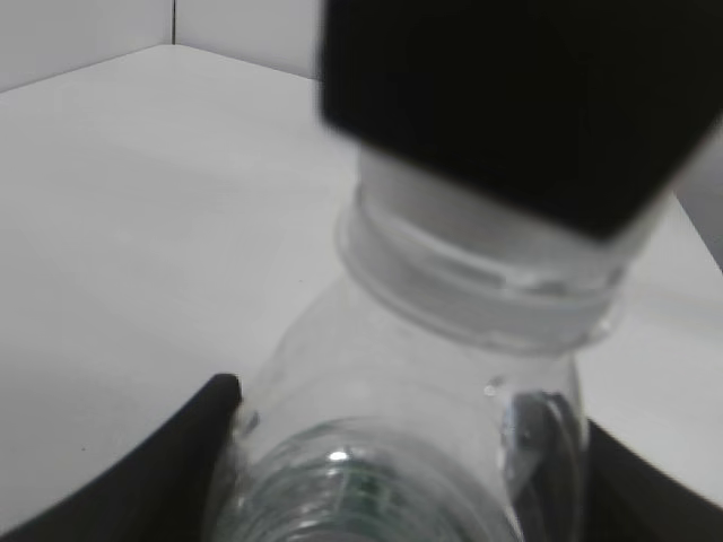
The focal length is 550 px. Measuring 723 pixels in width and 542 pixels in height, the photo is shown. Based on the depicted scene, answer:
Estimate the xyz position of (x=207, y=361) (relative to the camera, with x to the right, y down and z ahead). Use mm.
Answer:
(-72, 51, 261)

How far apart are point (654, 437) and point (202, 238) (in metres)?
0.272

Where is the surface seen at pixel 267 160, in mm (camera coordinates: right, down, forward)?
(-78, -76, 462)

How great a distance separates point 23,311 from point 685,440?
0.329 m

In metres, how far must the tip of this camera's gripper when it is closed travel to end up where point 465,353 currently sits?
0.193

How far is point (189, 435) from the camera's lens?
9.2 cm

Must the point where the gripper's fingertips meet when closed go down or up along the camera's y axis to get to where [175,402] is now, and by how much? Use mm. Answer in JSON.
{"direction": "down", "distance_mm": 29}

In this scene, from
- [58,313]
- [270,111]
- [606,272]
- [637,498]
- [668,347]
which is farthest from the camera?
[270,111]

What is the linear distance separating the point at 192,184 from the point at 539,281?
25.6 cm

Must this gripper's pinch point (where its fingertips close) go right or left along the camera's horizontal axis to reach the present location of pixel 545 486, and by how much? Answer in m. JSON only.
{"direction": "right", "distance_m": 0.029}

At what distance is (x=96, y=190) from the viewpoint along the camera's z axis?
0.374 metres

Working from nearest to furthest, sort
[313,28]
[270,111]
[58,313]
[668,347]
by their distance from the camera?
[58,313] → [668,347] → [270,111] → [313,28]

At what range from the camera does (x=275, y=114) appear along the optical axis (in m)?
0.557

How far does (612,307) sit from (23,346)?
34.0 cm

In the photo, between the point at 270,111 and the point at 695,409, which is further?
the point at 270,111

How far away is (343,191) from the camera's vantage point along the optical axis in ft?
1.436

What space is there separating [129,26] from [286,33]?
177 millimetres

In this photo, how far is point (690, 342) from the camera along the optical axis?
35.5 centimetres

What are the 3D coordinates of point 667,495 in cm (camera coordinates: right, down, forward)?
(4.1, 3.2, 7.5)

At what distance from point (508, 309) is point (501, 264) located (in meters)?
0.047

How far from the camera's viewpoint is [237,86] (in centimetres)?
61.1

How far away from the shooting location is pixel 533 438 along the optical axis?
0.102m

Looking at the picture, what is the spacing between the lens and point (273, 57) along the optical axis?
0.698 m

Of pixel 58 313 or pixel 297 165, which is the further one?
pixel 297 165

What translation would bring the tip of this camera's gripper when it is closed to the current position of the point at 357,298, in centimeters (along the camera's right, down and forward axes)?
(-0.5, -0.8, 20.4)

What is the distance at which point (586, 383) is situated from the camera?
30.2 centimetres

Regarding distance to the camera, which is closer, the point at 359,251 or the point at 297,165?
the point at 359,251
